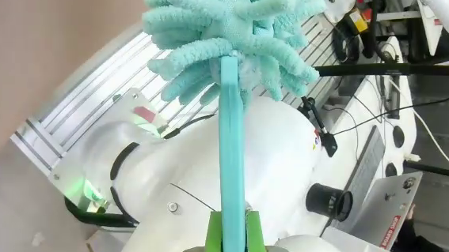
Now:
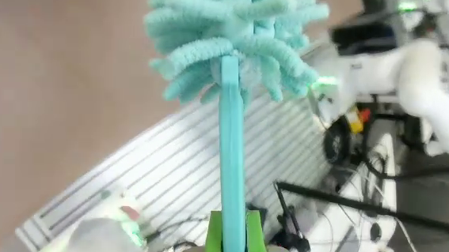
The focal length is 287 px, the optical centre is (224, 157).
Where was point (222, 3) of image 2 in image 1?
moved
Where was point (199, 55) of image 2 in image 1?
moved
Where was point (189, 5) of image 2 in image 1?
moved
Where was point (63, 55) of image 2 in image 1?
out of view
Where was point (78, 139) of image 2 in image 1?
[81, 28]
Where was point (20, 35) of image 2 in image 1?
out of view
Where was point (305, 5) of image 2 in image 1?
moved
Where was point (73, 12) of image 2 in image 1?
out of view
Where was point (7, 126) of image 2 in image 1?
[8, 24]
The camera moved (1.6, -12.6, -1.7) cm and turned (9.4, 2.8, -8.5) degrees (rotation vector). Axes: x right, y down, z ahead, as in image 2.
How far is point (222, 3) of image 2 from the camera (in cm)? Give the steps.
Same point in image 1: it moved, so can't triangulate
Estimated depth ≈ 11.5 cm
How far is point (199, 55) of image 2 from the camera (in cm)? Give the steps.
Same point in image 1: it moved, so can't triangulate
Estimated depth ≈ 11.6 cm
